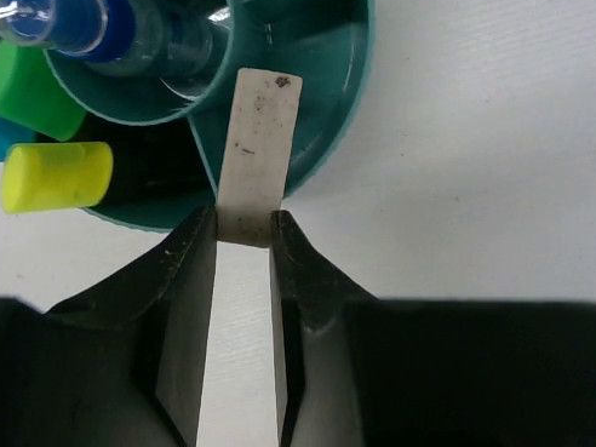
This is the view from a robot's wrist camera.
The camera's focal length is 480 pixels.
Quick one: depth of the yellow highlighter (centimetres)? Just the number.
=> 15.9
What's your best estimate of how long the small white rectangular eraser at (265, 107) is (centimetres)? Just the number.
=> 5.3
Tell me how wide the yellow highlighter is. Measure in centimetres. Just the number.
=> 2.3
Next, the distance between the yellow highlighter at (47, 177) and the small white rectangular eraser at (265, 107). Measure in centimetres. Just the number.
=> 8.0
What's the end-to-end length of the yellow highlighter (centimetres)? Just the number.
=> 3.7
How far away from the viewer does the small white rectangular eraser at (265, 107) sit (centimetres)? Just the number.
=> 13.5
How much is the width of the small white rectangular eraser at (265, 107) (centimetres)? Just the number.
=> 1.9
